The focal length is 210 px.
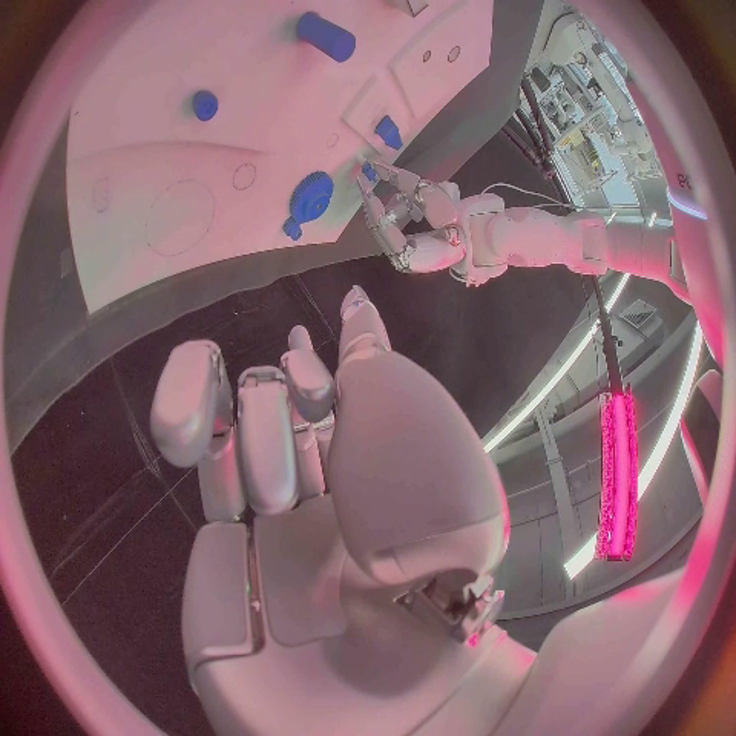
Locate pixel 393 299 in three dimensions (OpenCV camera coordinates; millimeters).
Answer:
(161, -265, 988)

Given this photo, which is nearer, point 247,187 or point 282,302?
point 247,187

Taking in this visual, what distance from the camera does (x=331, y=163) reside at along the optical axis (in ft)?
0.67

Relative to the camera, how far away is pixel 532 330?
0.83 meters

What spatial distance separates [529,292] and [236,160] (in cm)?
114.1

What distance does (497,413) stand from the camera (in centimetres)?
106.8

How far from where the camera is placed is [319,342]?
3.126 feet

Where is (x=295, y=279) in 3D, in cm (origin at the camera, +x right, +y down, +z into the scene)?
(-31.8, -34.0, 94.3)

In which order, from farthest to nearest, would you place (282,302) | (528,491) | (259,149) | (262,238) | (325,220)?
(528,491) > (282,302) > (325,220) > (262,238) > (259,149)

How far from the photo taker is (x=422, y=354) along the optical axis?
1.03 metres

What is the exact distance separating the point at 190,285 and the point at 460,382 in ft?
3.83

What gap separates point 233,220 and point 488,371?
1178 millimetres

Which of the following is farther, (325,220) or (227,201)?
(325,220)

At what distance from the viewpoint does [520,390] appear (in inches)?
38.14

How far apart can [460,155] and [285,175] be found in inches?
22.20

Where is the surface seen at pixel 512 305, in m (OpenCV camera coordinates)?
(0.745, -0.239, 0.831)

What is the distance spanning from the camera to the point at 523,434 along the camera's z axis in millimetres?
2261

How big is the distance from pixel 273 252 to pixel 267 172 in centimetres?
12.4

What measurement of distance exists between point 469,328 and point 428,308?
230 mm

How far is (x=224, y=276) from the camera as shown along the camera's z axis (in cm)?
22.2

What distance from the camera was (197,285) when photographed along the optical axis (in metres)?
0.19

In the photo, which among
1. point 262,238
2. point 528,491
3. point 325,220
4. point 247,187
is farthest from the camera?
point 528,491

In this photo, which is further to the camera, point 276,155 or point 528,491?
point 528,491
